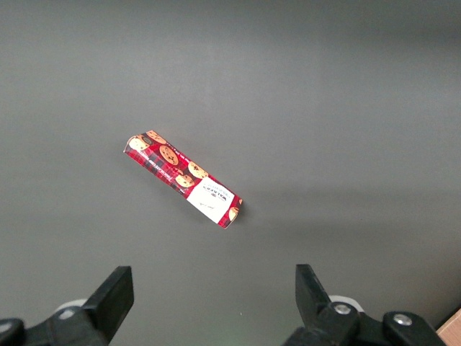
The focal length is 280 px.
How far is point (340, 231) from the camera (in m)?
0.597
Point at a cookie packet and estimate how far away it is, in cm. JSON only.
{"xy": [148, 148], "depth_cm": 50.2}
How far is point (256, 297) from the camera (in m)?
0.634
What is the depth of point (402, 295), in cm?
63.0
